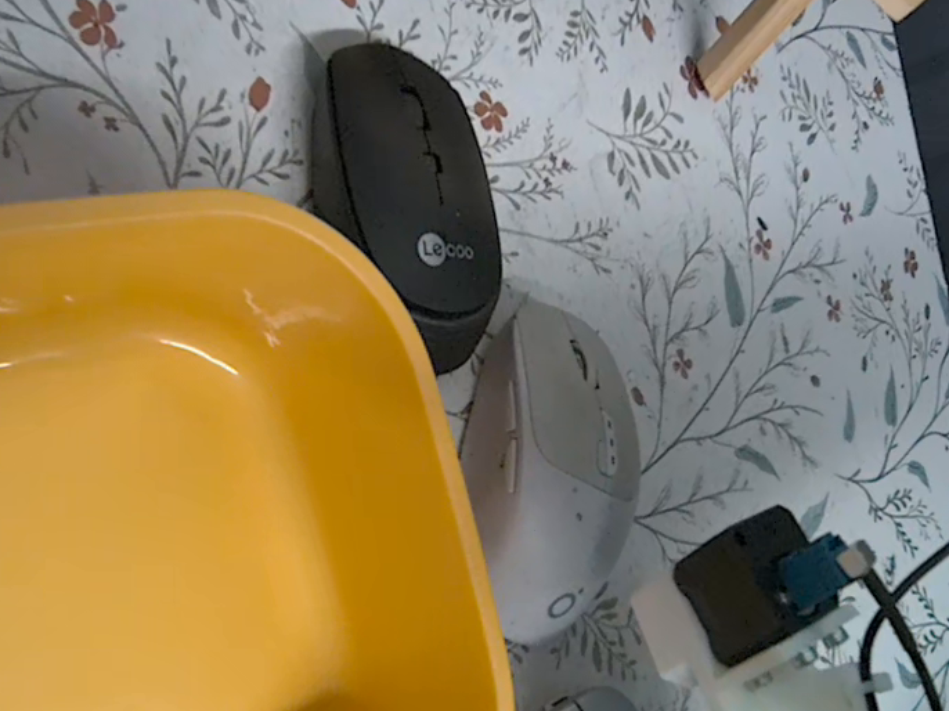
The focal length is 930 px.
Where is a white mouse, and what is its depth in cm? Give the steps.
Pixel: (554, 454)
Edge pixels: (519, 307), (583, 606)
Size in pixels = √((583 − 519)² + (606 − 307)²) = 306 px
Real size ≈ 9.4 cm
Depth = focal length × real size ÷ size in pixels = 930 × 9.4 ÷ 306 = 28.6 cm
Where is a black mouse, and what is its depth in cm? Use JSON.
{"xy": [397, 161], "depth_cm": 27.4}
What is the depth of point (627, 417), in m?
0.315
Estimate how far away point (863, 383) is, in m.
0.480
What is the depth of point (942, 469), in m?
0.527
